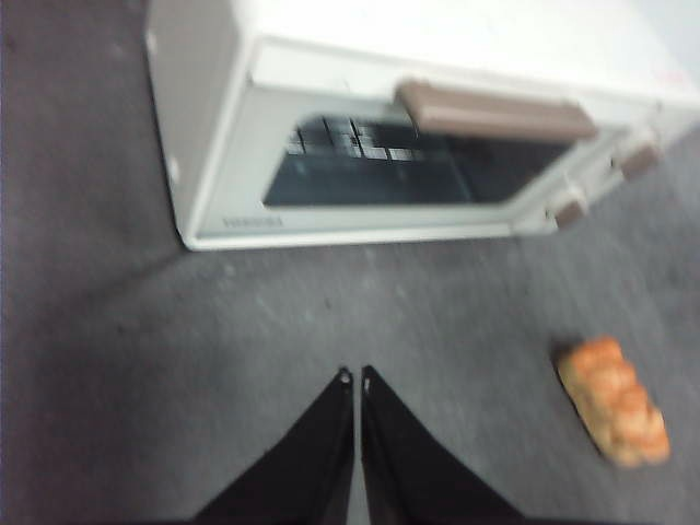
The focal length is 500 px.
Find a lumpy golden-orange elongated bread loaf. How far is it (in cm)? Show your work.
Location: (623, 421)
Endpoints: (585, 424), (644, 389)
Size in pixels = √((644 - 585)² + (424 - 389)²) = 69 px
Real size ≈ 5.6 cm
Depth = focal length × real size / size in pixels = 500 × 5.6 / 69 = 40.6 cm
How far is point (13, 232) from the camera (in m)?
0.320
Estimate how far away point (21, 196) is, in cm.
33.4
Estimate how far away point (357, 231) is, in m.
0.397
